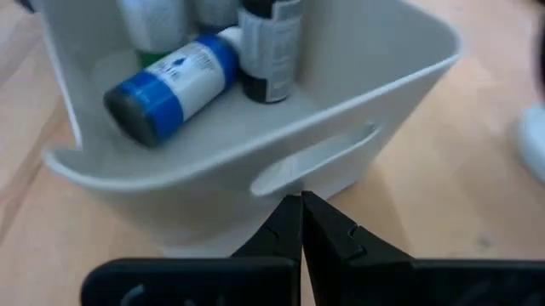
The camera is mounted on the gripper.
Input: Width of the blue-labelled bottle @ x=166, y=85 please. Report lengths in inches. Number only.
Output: 1.4
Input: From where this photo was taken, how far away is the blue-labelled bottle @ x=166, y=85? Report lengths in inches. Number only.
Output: 5.9
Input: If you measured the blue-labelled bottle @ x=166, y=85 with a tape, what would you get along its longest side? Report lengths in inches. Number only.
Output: 3.2
